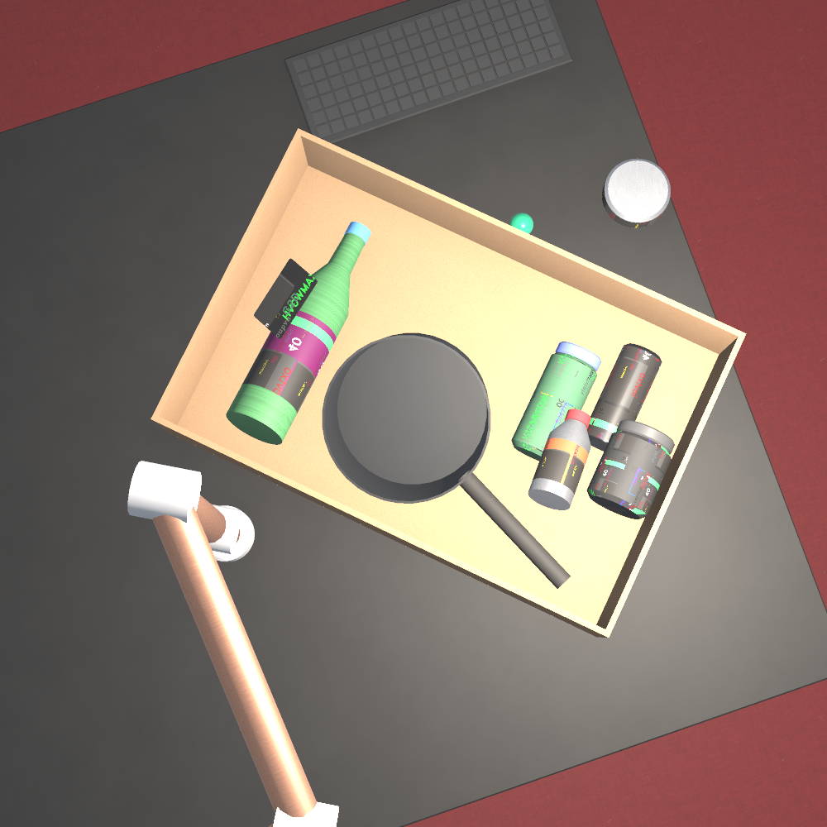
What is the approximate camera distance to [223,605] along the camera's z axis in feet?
4.513

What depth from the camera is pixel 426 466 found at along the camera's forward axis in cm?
183.4

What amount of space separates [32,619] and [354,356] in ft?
1.737

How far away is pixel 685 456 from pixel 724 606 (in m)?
0.222

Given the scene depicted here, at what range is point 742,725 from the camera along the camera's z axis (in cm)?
258.9

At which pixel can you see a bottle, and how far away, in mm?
[561,462], 1734 mm

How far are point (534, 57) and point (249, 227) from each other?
1.490 ft

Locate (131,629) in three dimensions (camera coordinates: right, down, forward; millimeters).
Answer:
(-353, 271, 1825)

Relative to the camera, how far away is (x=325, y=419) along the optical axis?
5.677 feet

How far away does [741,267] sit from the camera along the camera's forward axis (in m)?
2.710

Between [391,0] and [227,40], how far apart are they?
322 millimetres

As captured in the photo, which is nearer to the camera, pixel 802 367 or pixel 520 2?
pixel 520 2

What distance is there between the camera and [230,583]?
183.3cm

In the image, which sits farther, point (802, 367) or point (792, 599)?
point (802, 367)

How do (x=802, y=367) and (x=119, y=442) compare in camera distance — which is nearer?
(x=119, y=442)

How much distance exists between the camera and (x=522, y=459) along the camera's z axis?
185.0 centimetres

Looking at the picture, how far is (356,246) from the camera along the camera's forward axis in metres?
1.846

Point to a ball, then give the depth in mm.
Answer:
(522,222), 1866 mm

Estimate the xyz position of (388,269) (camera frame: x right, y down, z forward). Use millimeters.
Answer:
(-33, -187, 1887)
